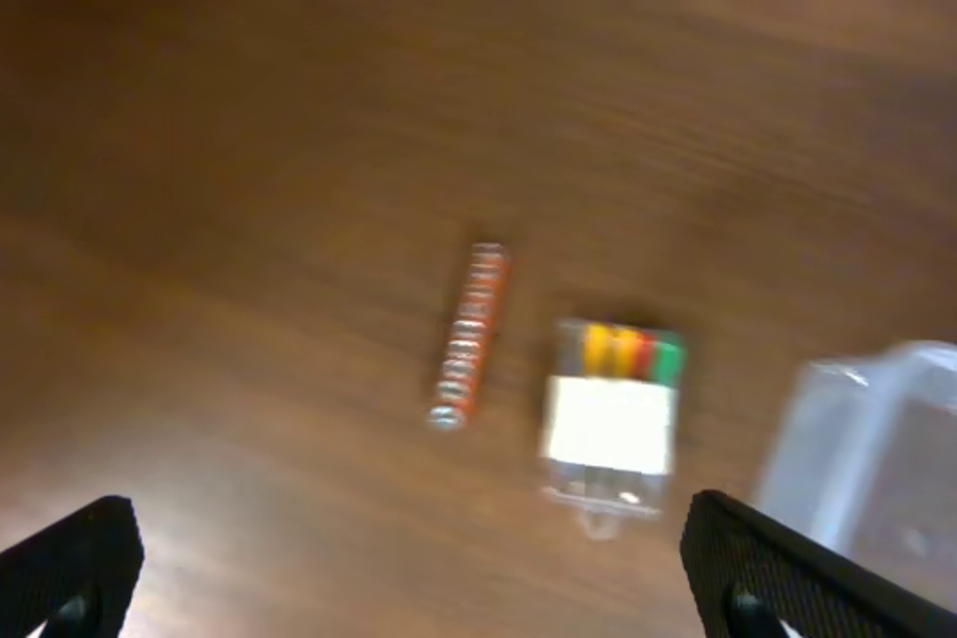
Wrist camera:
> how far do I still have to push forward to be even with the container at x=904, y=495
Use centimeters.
18.7 centimeters
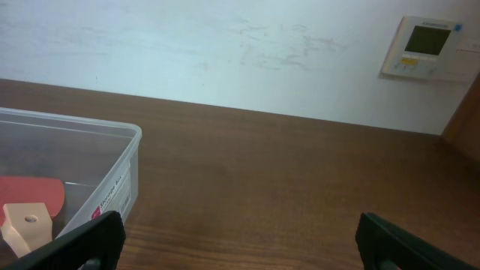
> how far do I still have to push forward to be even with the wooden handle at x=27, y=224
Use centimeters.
10.3 centimeters
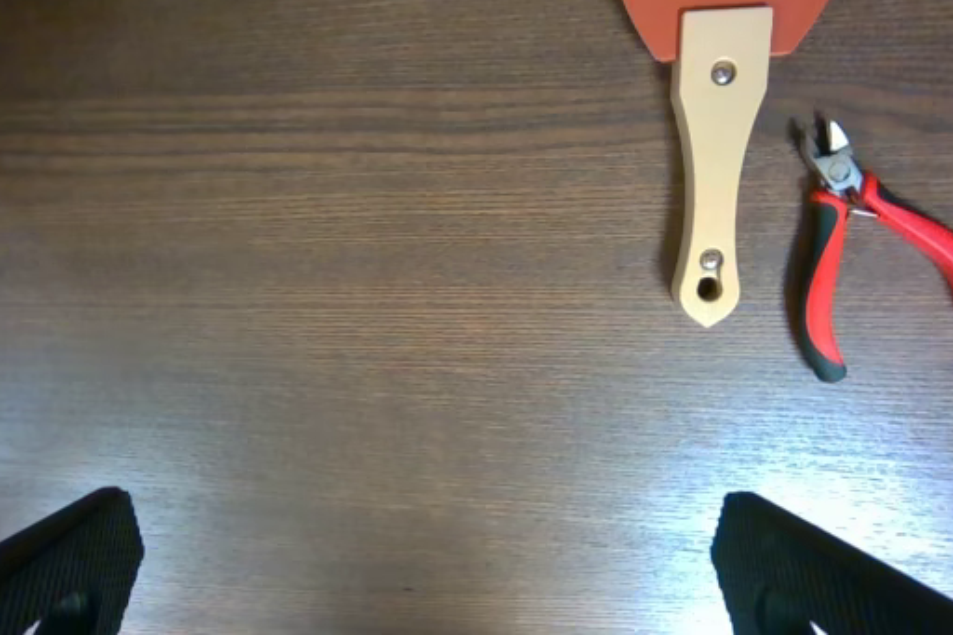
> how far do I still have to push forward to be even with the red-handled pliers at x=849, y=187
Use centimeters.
17.8 centimeters
